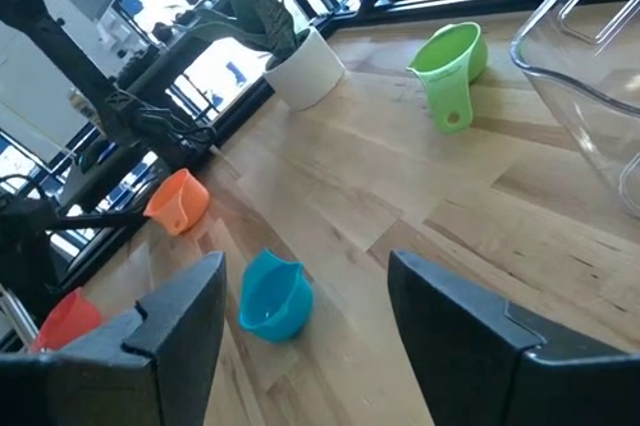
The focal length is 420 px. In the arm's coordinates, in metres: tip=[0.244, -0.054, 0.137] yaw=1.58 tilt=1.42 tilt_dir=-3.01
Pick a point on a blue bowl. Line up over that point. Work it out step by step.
Blue bowl: pixel (263, 305)
Going straight down, the gripper lands: below the image
Gap right in the image ~ -0.128 m
Gap up in the image ~ 0.155 m
Image right, in the arm's axes = (cos(yaw), sin(yaw)) = (cos(1.58), sin(1.58)) = (-0.009, 1.000)
Image up, in the arm's axes = (-sin(yaw), cos(yaw)) = (-1.000, -0.009)
Move = gap right * image right + gap up * image up = -0.128 * (-0.009, 1.000) + 0.155 * (-1.000, -0.009) = (-0.154, -0.129) m
Target = tip + move = (0.244, -0.054) + (-0.154, -0.129) = (0.090, -0.183) m
Distance to move = sqrt((-0.154)**2 + (-0.129)**2) = 0.201 m
Lined up to begin with (within 0.02 m)? 0.201 >= 0.02, so no
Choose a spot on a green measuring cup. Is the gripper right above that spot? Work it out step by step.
Green measuring cup: pixel (453, 42)
Going straight down, the gripper lands: below the image
Gap right in the image ~ 0.117 m
Gap up in the image ~ 0.321 m
Image right, in the arm's axes = (cos(yaw), sin(yaw)) = (cos(1.58), sin(1.58)) = (-0.009, 1.000)
Image up, in the arm's axes = (-sin(yaw), cos(yaw)) = (-1.000, -0.009)
Move = gap right * image right + gap up * image up = 0.117 * (-0.009, 1.000) + 0.321 * (-1.000, -0.009) = (-0.322, 0.114) m
Target = tip + move = (0.244, -0.054) + (-0.322, 0.114) = (-0.078, 0.060) m
Distance to move = sqrt((-0.322)**2 + 0.114**2) = 0.342 m
Lined up (within 0.02 m)? 0.342 >= 0.02, so no
